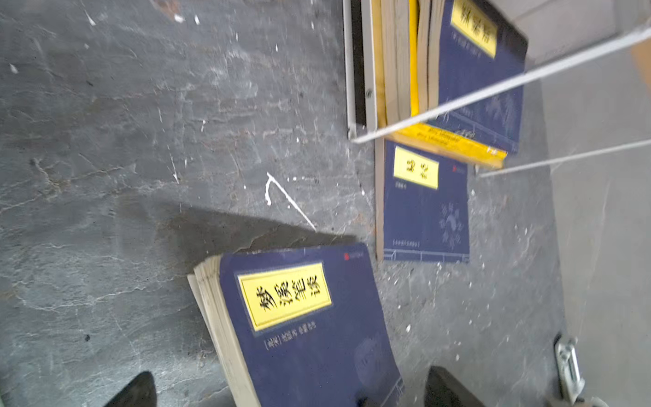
camera depth of pixel (45, 169):
0.16 meters
depth to pixel (17, 290):
0.14 meters
pixel (636, 22) depth:
0.18 meters
